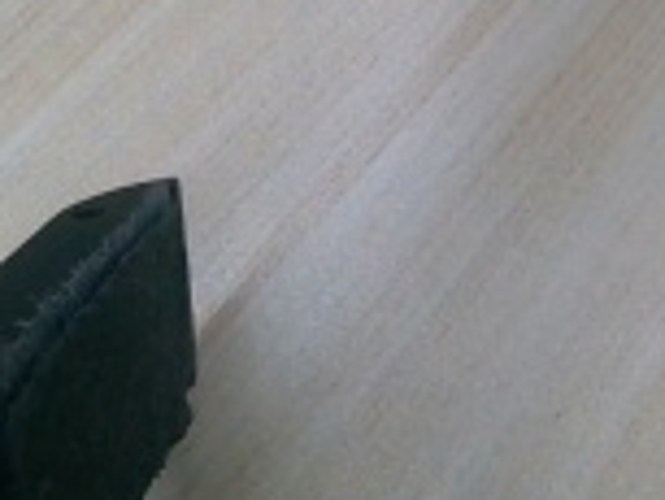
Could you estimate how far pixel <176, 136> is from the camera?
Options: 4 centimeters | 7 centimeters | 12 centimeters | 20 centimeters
12 centimeters
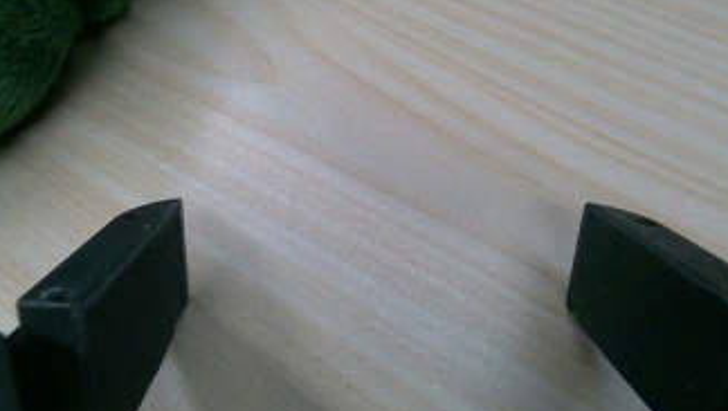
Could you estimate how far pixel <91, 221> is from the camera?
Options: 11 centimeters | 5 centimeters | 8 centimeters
11 centimeters
